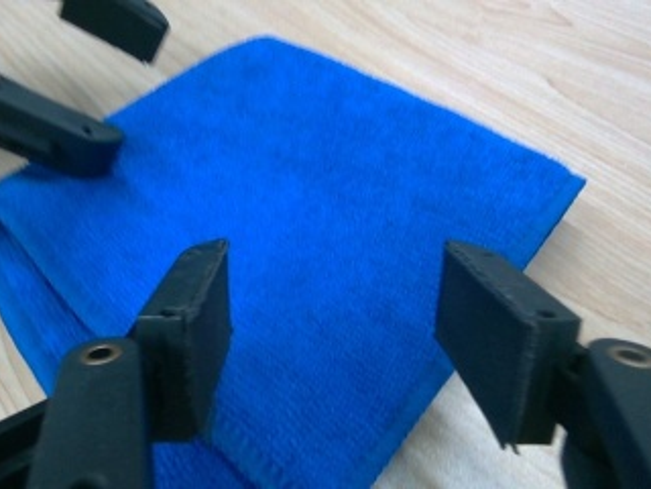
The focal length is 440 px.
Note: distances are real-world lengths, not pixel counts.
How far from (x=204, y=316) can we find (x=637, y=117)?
205mm

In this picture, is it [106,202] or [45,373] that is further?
[106,202]

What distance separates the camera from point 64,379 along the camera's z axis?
0.056 metres

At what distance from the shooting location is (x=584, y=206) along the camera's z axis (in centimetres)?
16.7

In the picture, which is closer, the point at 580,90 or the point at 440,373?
the point at 440,373

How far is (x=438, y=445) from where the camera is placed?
0.397 feet

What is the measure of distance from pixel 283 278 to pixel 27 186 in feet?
0.316

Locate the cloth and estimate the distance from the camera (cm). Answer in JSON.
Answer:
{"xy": [291, 161], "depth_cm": 15.5}

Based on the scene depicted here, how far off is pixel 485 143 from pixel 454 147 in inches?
0.40

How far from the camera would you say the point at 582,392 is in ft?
0.214

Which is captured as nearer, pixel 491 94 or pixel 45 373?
pixel 45 373

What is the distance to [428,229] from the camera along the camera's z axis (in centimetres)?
13.8

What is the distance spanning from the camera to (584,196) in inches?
6.69

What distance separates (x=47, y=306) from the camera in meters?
0.129

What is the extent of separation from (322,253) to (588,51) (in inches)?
7.20

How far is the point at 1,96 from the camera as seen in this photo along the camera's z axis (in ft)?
0.401

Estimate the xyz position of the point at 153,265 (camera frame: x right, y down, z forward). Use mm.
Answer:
(-50, 6, 125)

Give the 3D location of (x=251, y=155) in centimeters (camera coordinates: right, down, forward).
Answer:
(-2.6, -3.1, 15.6)
